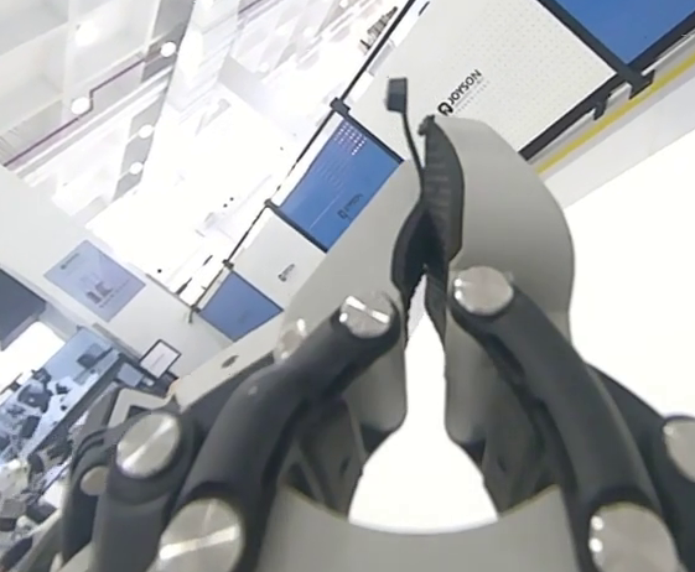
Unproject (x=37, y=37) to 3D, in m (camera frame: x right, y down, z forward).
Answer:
(-3.747, -3.134, 7.044)

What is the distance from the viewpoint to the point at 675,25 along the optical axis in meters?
1.915

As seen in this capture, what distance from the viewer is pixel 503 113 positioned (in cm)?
258.2

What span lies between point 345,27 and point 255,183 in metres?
2.714

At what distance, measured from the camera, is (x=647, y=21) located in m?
1.960

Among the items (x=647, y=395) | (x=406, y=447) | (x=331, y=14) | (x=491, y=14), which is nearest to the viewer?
(x=647, y=395)

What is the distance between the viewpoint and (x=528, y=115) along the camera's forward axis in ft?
8.295

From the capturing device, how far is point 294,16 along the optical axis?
7912 mm

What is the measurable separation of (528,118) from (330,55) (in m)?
6.194

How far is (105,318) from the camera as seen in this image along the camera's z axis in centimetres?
571.8

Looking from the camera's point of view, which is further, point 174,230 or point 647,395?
point 174,230

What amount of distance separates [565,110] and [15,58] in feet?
24.276

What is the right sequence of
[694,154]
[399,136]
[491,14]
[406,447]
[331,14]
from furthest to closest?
1. [331,14]
2. [399,136]
3. [491,14]
4. [406,447]
5. [694,154]

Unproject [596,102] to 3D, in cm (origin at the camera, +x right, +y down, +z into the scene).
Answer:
(115.6, -83.6, 228.4)

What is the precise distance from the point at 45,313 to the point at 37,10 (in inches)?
153.33

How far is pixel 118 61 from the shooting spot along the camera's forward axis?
8118 millimetres

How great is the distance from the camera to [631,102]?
6.728 ft

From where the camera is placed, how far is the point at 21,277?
5.848 metres

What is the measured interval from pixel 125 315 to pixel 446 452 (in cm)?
566.0

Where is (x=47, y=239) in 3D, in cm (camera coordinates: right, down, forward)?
(-282.0, -54.4, 595.6)

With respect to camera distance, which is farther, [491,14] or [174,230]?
[174,230]

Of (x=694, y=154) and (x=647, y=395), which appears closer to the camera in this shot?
(x=647, y=395)

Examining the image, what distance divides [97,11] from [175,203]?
275.5 centimetres
